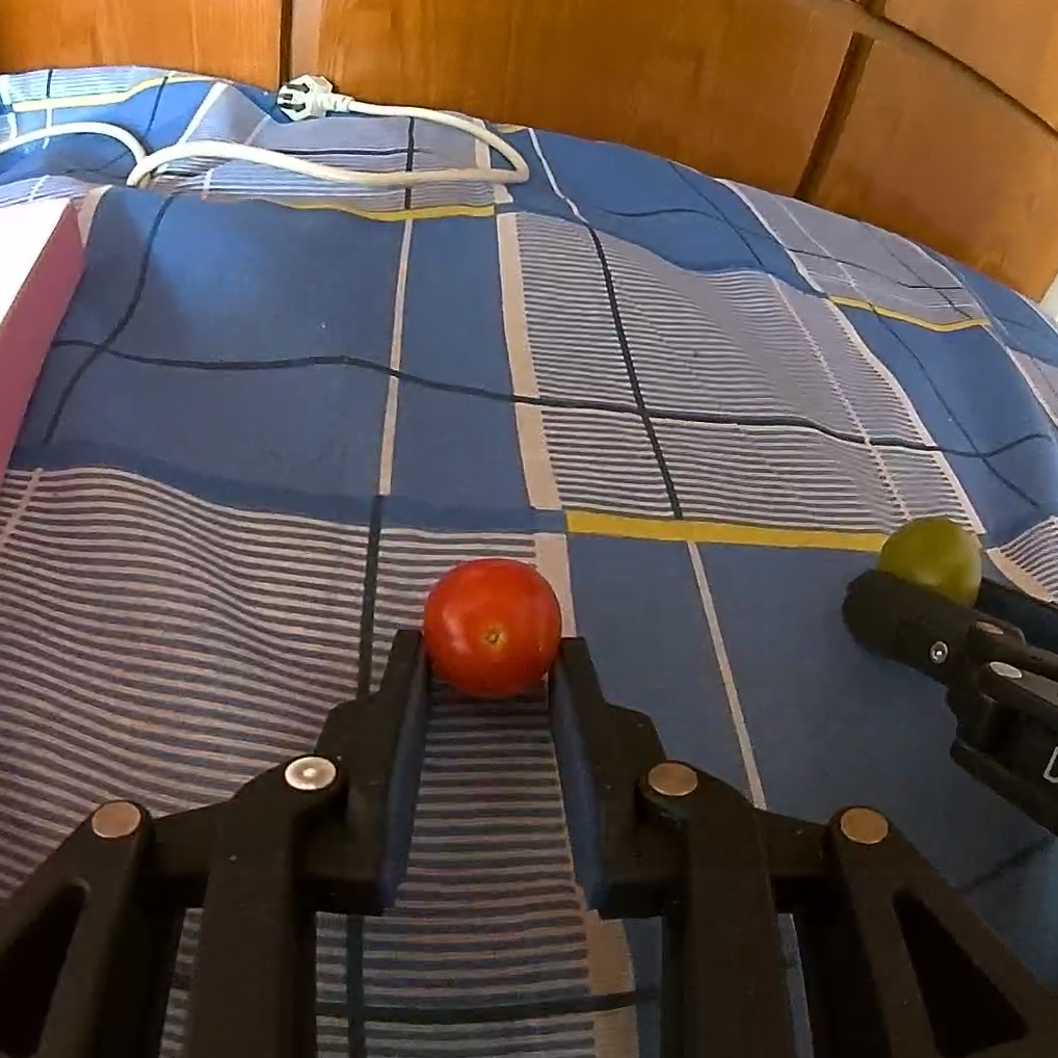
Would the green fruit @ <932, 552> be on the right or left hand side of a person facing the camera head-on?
left
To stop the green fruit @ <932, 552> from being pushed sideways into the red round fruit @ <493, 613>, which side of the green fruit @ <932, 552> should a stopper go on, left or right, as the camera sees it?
left
